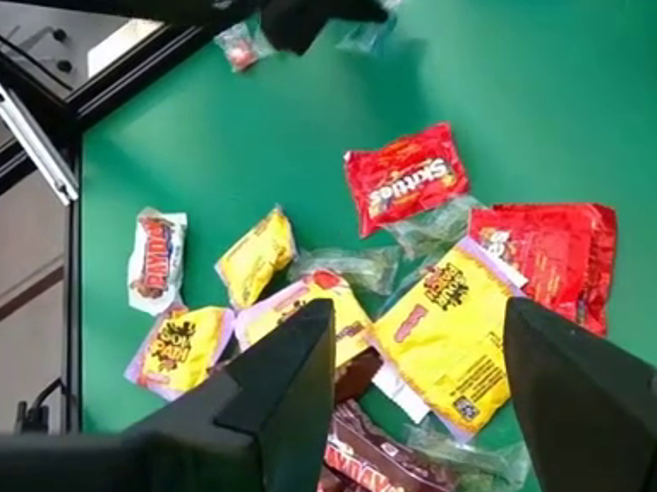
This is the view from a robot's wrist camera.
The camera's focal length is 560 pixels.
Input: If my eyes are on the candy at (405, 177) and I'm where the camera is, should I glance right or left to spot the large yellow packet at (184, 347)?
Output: left
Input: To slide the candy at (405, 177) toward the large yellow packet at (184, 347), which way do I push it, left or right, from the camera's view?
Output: left
